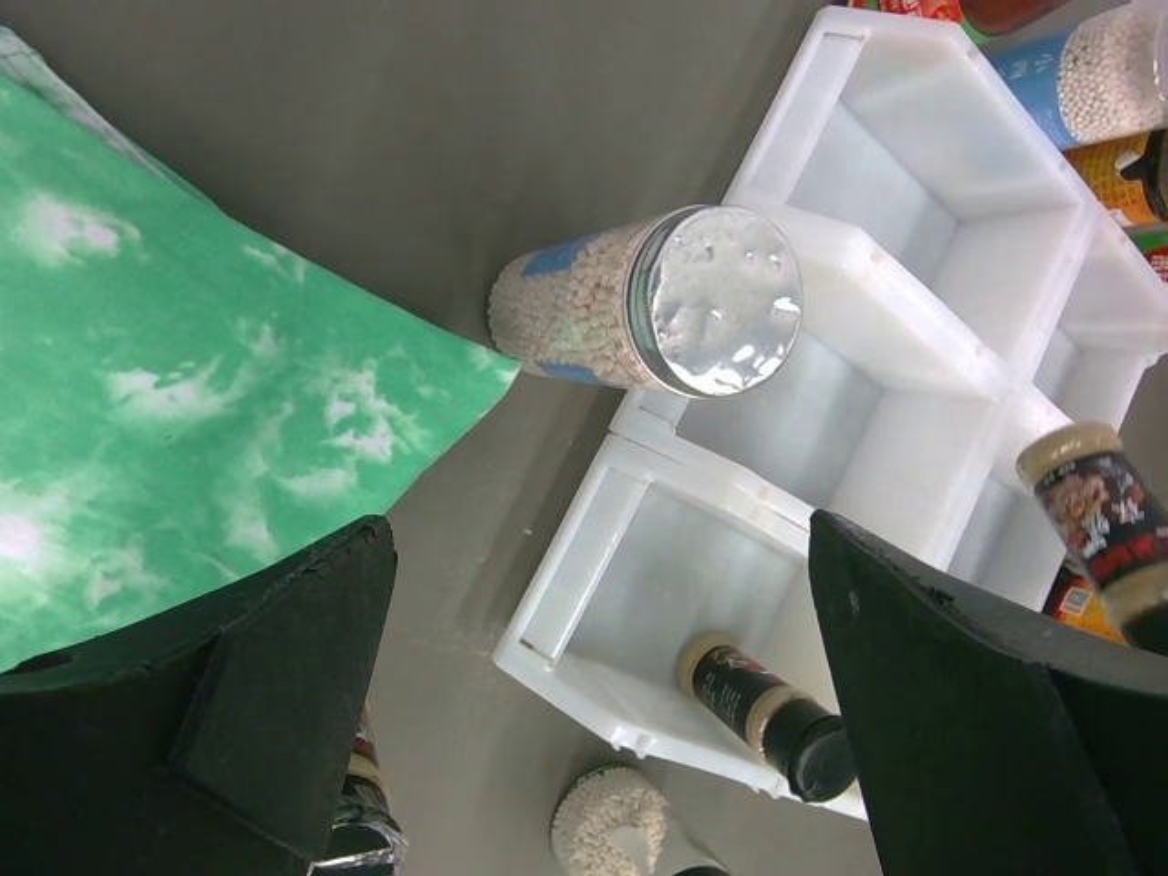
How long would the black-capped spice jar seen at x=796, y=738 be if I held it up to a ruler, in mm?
Around 107 millimetres, longest side.

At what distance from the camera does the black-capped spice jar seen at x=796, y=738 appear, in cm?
The black-capped spice jar seen at x=796, y=738 sits about 31.3 centimetres away.

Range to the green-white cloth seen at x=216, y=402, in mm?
264 millimetres, roughly.

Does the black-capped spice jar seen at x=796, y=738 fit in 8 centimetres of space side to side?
Yes.

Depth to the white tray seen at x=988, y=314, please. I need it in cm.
It's roughly 40.2 centimetres from the lens.

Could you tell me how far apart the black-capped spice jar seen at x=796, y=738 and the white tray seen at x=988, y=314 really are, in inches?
They're about 10.2 inches apart.

